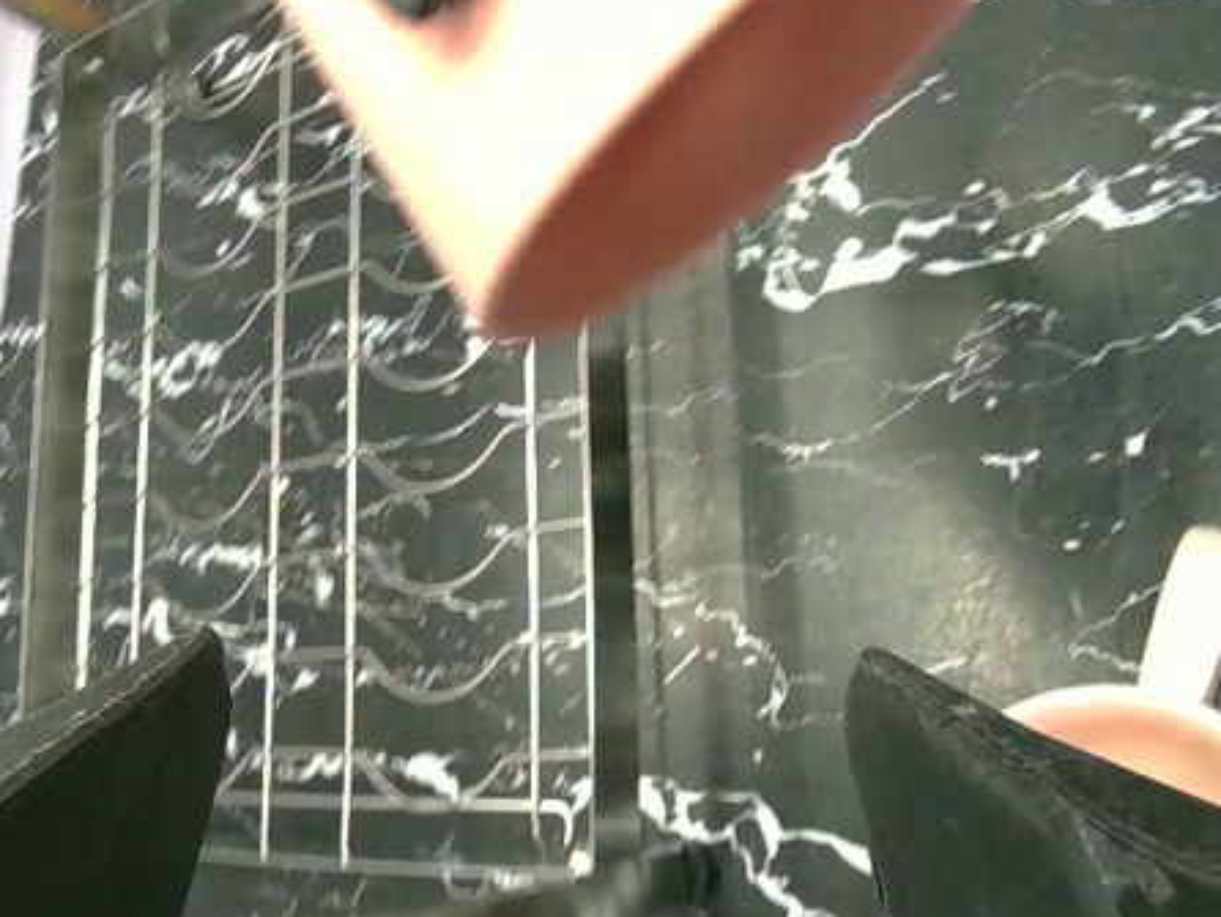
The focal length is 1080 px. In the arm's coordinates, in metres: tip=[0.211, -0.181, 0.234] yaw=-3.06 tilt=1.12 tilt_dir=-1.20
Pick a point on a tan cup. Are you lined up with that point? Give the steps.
Tan cup: pixel (1156, 726)
Going straight down, the gripper lands at: (897, 706)
Gap right in the image ≈ 0.074 m
Gap up in the image ≈ -0.006 m
Image right, in the arm's axes = (cos(yaw), sin(yaw)) = (cos(-3.06), sin(-3.06)) = (-0.997, -0.082)
Image up, in the arm's axes = (-sin(yaw), cos(yaw)) = (0.082, -0.997)
Move = gap right * image right + gap up * image up = 0.074 * (-0.997, -0.082) + (-0.006) * (0.082, -0.997) = (-0.074, 0.000) m
Goal = tip + move = (0.211, -0.181) + (-0.074, 0.000) = (0.137, -0.181) m
Distance to move = sqrt((-0.074)^2 + 0.000^2) = 0.074 m
Lined up (within 0.02 m)? 0.074 >= 0.02, so no
